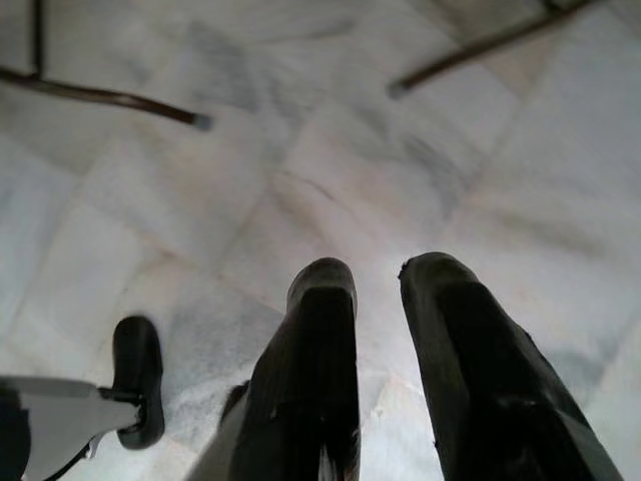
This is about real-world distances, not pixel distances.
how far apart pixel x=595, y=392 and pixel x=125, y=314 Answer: 29.7in.
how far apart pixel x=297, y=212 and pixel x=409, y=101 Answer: 10.5in.
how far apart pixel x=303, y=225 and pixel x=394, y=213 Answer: 5.9in.
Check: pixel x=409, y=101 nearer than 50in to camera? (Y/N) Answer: Y.
